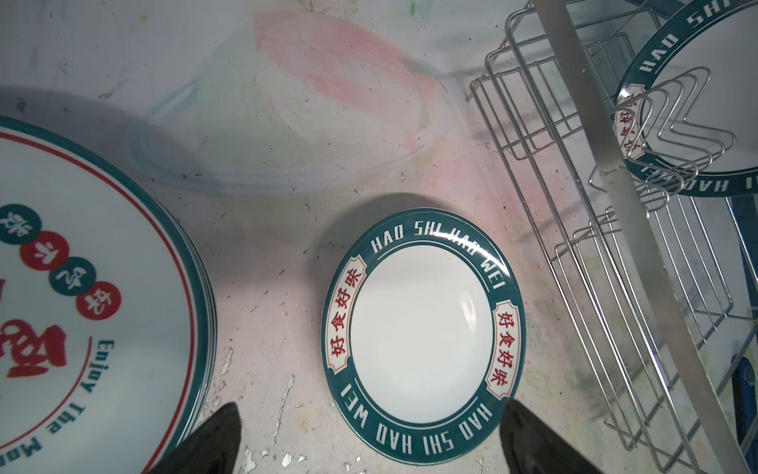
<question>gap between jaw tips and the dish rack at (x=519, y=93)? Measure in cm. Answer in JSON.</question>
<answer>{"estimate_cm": 34.9}</answer>
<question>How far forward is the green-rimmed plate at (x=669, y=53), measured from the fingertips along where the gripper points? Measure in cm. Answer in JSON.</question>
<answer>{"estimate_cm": 25.9}</answer>
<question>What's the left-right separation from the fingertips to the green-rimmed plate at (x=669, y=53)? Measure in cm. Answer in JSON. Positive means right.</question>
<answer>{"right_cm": 30.4}</answer>
